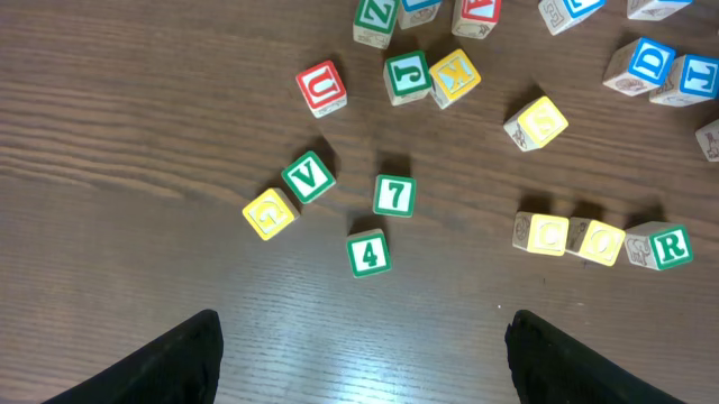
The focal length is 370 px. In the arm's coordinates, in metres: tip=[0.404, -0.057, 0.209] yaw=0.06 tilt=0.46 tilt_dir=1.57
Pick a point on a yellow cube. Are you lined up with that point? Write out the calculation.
Yellow cube: pixel (271, 213)
Spot straight below the gripper: (352, 246)
Offset right in the picture ≈ -0.063 m
Offset up in the picture ≈ 0.024 m
Picture right, in the arm's axes = (cos(yaw), sin(yaw)) = (cos(0.06), sin(0.06)) = (0.998, 0.060)
Picture up, in the arm's axes = (-sin(yaw), cos(yaw)) = (-0.060, 0.998)
Move = offset right × picture right + offset up × picture up = -0.063 × (0.998, 0.060) + 0.024 × (-0.060, 0.998) = (-0.064, 0.020) m
Goal = tip + move = (0.404, -0.057) + (-0.064, 0.020) = (0.340, -0.037) m
Length of the move = √((-0.064)² + 0.020²) = 0.067 m
Lined up (within 0.02 m)? 0.067 ≥ 0.02, so no
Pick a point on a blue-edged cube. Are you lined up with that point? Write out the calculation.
Blue-edged cube: pixel (640, 63)
Spot straight below the gripper: (352, 246)
Offset right in the picture ≈ 0.221 m
Offset up in the picture ≈ 0.144 m
Picture right, in the arm's axes = (cos(yaw), sin(yaw)) = (cos(0.06), sin(0.06)) = (0.998, 0.060)
Picture up, in the arm's axes = (-sin(yaw), cos(yaw)) = (-0.060, 0.998)
Move = offset right × picture right + offset up × picture up = 0.221 × (0.998, 0.060) + 0.144 × (-0.060, 0.998) = (0.212, 0.157) m
Goal = tip + move = (0.404, -0.057) + (0.212, 0.157) = (0.616, 0.100) m
Length of the move = √(0.212² + 0.157²) = 0.264 m
Lined up (within 0.02 m)? 0.264 ≥ 0.02, so no
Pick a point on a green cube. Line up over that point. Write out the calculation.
Green cube: pixel (308, 177)
Spot straight below the gripper: (352, 246)
Offset right in the picture ≈ -0.034 m
Offset up in the picture ≈ 0.052 m
Picture right, in the arm's axes = (cos(yaw), sin(yaw)) = (cos(0.06), sin(0.06)) = (0.998, 0.060)
Picture up, in the arm's axes = (-sin(yaw), cos(yaw)) = (-0.060, 0.998)
Move = offset right × picture right + offset up × picture up = -0.034 × (0.998, 0.060) + 0.052 × (-0.060, 0.998) = (-0.037, 0.050) m
Goal = tip + move = (0.404, -0.057) + (-0.037, 0.050) = (0.367, -0.007) m
Length of the move = √((-0.037)² + 0.050²) = 0.062 m
Lined up before the move (within 0.02 m)? 0.062 ≥ 0.02, so no
